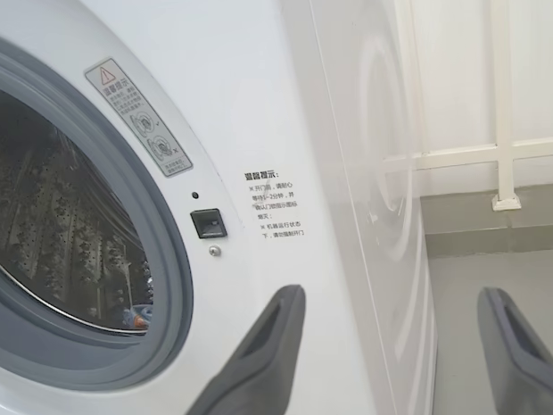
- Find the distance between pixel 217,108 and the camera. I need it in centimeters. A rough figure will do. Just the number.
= 28
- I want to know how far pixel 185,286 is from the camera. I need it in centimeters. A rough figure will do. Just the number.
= 37
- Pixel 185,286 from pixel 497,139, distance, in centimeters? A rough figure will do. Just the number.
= 98
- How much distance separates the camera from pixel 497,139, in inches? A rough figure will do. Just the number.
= 42
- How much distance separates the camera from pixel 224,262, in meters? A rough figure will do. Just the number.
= 0.34
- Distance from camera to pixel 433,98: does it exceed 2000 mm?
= no
